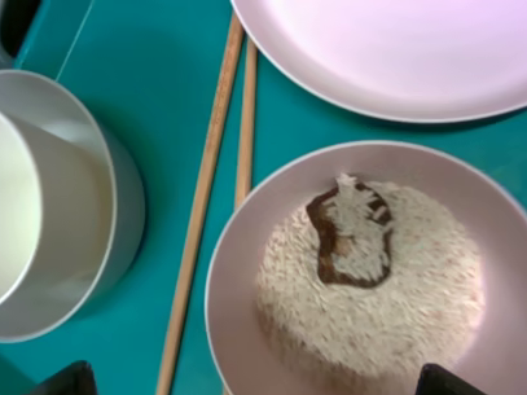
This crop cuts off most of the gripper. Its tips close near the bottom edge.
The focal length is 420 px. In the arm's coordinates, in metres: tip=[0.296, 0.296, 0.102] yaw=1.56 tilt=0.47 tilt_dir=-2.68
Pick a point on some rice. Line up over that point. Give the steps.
Rice: at (354, 336)
Where the gripper would land: (301, 310)
Gap right in the picture ≈ 0.022 m
Gap up in the picture ≈ -0.010 m
Picture right, in the arm's axes = (cos(yaw), sin(yaw)) = (cos(1.56), sin(1.56)) = (0.011, 1.000)
Picture up, in the arm's axes = (-sin(yaw), cos(yaw)) = (-1.000, 0.011)
Move = gap right · picture right + gap up · picture up = 0.022 · (0.011, 1.000) + (-0.010) · (-1.000, 0.011) = (0.010, 0.022) m
Target = tip + move = (0.296, 0.296) + (0.010, 0.022) = (0.306, 0.318) m
Length of the move = √(0.010² + 0.022²) = 0.024 m
Lined up before moving (within 0.02 m)? 0.024 ≥ 0.02, so no
